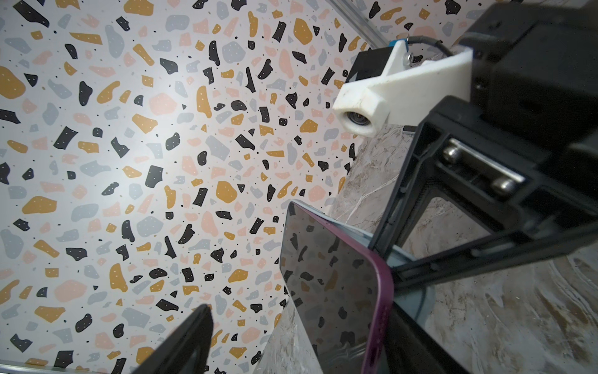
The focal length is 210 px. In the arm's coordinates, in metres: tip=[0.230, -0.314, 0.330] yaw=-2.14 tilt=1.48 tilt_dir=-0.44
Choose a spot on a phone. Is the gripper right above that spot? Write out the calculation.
Phone: pixel (337, 277)
Where the gripper would land: (337, 335)
Offset right in the picture: about 0.014 m
Offset up in the picture: about 0.019 m
Picture right, in the arm's axes = (cos(yaw), sin(yaw)) = (cos(-2.14), sin(-2.14)) = (-0.539, -0.842)
Picture up, in the arm's axes = (-sin(yaw), cos(yaw)) = (0.842, -0.539)
Move = offset right * picture right + offset up * picture up = 0.014 * (-0.539, -0.842) + 0.019 * (0.842, -0.539) = (0.008, -0.022) m
New position = tip + move = (0.230, -0.314) + (0.008, -0.022) = (0.238, -0.336) m
Distance to move = sqrt(0.008^2 + (-0.022)^2) = 0.023 m
Lined up (within 0.02 m)? 0.023 >= 0.02, so no
